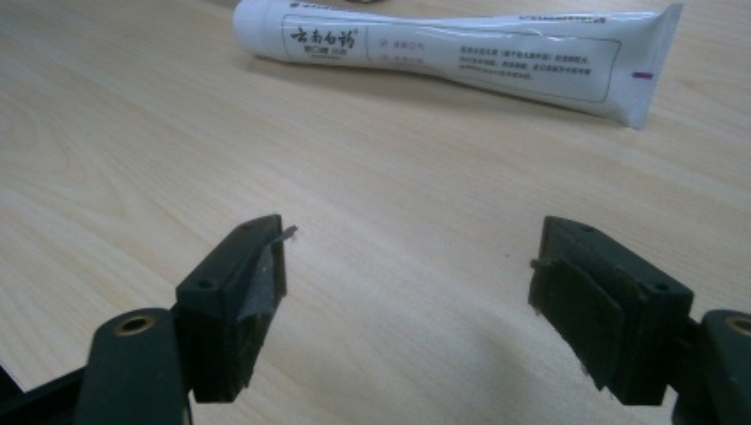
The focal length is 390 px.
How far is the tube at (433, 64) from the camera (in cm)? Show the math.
Actual size ≈ 16.6 cm
Edge pixels: (294, 63), (662, 66)
Apparent size = sqrt((662 - 294)^2 + (66 - 63)^2) = 368 px
Depth = focal length * actual size / apparent size = 390 * 16.6 / 368 = 17.6 cm
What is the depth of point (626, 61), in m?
0.15
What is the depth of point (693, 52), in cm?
19.0
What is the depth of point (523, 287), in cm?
13.3
